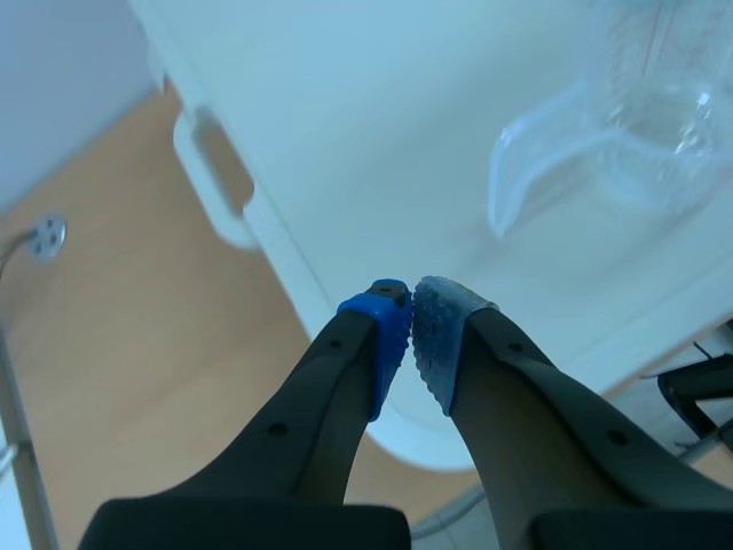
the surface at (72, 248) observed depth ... 64.1 centimeters
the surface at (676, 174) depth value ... 23.5 centimeters
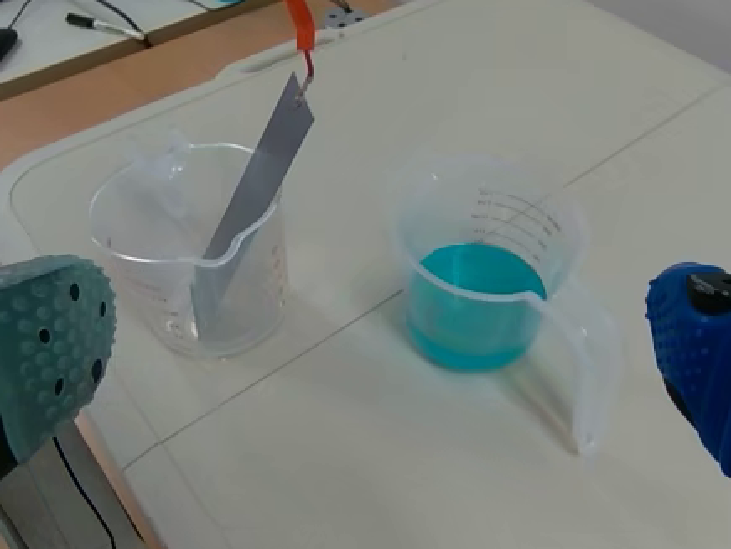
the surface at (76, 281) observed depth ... 10.4 centimeters
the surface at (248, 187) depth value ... 34.2 centimeters
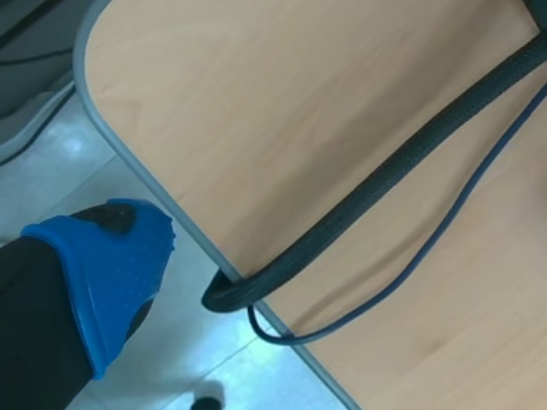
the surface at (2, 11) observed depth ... 51.1 centimeters
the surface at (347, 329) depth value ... 39.1 centimeters
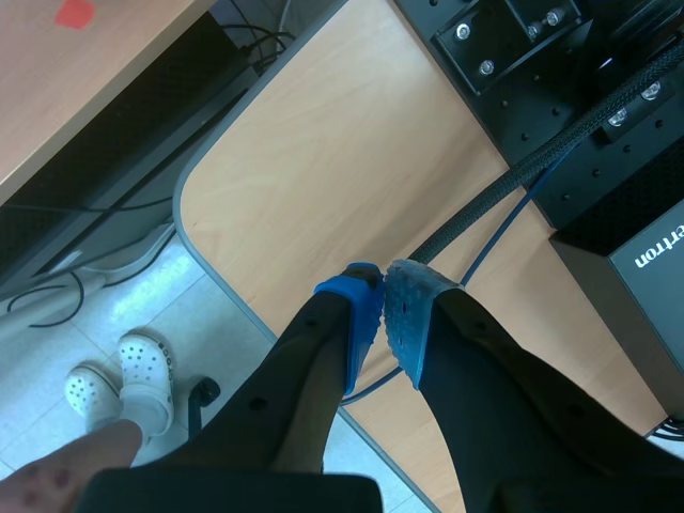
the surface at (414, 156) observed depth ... 33.4 centimeters
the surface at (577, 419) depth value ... 6.3 centimeters
